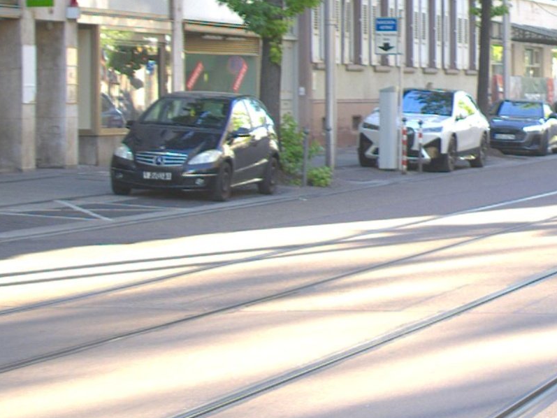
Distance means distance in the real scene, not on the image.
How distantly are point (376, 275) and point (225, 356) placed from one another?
697cm

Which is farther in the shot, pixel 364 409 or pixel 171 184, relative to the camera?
pixel 171 184

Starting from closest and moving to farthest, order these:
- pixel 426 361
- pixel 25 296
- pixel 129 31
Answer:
pixel 426 361
pixel 25 296
pixel 129 31

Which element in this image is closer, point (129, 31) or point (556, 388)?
point (556, 388)

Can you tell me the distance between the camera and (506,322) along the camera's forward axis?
15961 millimetres

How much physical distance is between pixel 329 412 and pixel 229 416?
489mm

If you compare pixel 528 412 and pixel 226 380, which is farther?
pixel 226 380

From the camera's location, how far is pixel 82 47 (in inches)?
1702

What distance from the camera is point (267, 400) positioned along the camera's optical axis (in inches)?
477

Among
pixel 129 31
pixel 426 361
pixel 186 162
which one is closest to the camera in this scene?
pixel 426 361

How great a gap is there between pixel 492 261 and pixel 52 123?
67.6ft

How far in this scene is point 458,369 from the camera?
1328 cm

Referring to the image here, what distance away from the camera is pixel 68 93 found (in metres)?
43.3

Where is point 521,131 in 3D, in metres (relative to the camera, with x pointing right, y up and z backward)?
(6.10, 1.94, -60.04)

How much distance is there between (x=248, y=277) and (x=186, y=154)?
15932 mm

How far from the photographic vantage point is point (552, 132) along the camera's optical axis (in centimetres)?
6026

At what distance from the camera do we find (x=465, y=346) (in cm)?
1452

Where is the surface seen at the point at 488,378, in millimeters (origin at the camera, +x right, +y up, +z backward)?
(1119, -894, -12748)

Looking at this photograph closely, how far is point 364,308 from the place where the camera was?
17.1 metres

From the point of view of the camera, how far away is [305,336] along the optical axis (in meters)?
15.1

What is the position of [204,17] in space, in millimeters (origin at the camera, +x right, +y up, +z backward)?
(-1524, 3904, -49185)

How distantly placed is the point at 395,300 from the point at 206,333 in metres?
2.66

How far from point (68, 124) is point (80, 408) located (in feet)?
105
